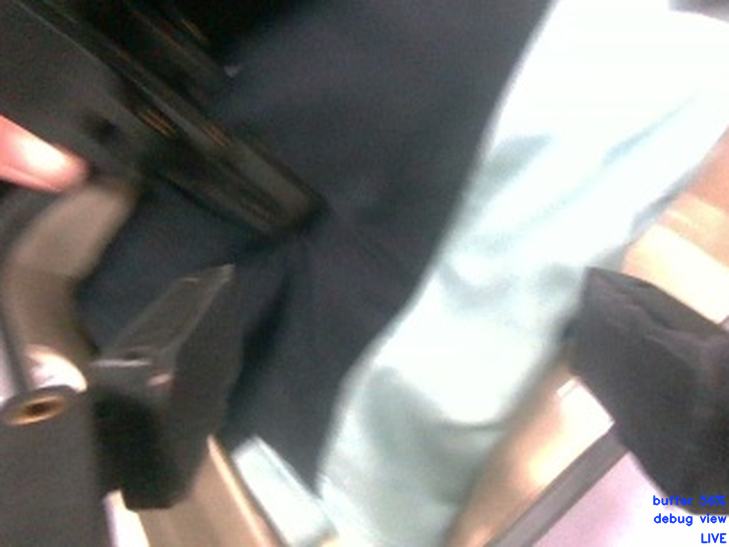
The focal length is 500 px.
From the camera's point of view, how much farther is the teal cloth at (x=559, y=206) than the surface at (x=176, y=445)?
8.5 centimeters.
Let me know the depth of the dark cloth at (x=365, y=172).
16.4 centimeters.
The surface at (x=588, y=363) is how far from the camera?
9.4 centimeters.
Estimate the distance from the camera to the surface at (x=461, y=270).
16.4 centimeters.
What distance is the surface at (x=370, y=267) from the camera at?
17.3 centimeters.
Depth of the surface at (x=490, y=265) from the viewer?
16.1 centimeters.
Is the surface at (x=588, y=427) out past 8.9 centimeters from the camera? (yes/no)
Yes.
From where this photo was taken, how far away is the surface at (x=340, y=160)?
16.6 centimeters.
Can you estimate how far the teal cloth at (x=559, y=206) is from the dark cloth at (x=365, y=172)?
6.2 centimeters.
